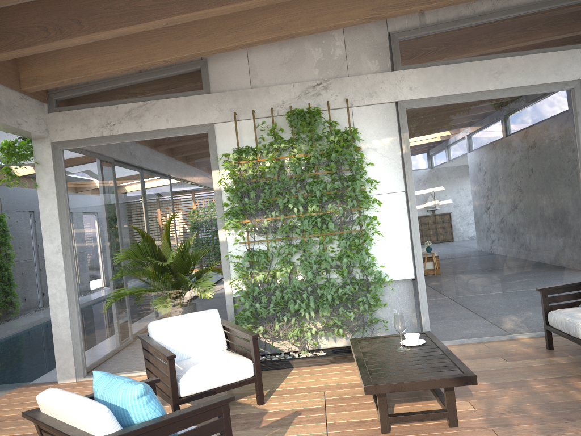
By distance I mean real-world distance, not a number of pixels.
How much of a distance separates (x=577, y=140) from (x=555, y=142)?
23 centimetres

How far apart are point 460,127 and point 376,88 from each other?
1.00 metres

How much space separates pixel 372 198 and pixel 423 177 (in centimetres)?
64

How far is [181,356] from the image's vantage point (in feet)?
14.3

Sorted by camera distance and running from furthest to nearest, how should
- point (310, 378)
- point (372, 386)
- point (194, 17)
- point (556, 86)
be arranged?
point (556, 86)
point (310, 378)
point (194, 17)
point (372, 386)

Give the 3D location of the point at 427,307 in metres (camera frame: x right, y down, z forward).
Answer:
(1.46, 0.96, 5.38)

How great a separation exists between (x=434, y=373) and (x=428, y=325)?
2138mm

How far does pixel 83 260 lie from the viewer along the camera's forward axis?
559cm

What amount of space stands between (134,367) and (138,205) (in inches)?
70.4

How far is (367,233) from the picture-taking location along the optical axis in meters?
5.30

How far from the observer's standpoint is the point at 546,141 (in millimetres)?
5366

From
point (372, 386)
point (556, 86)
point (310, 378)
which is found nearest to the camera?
point (372, 386)

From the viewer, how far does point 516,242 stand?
5377 millimetres

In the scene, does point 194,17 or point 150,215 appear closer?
point 194,17

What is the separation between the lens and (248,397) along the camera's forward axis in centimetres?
443

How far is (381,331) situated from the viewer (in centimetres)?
549

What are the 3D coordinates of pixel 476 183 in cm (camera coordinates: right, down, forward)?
(199, -37, 540)

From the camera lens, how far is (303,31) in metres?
4.94

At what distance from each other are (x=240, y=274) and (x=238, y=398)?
1.31m

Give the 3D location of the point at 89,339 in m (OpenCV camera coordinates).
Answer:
(-2.23, 1.35, 5.58)

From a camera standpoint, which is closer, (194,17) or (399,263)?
(194,17)

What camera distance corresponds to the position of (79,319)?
220 inches

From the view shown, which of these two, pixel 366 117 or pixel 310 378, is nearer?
pixel 310 378
